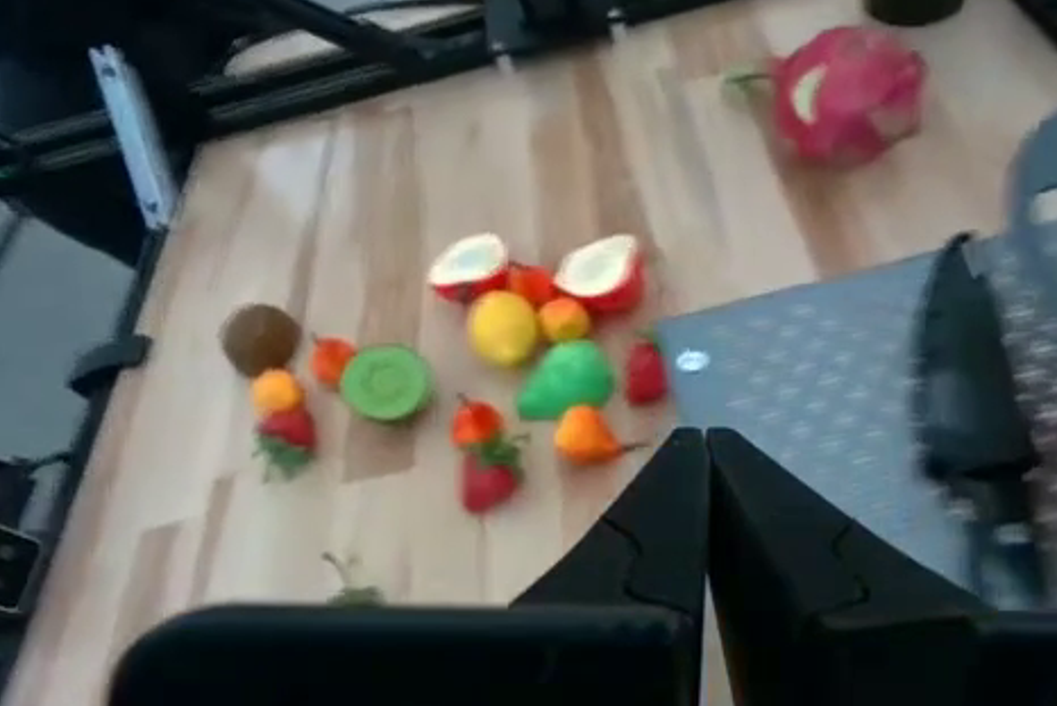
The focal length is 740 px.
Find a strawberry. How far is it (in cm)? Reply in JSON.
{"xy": [284, 430], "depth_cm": 43.8}
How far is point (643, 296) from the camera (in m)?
0.479
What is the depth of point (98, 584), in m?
0.430
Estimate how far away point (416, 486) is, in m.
0.428
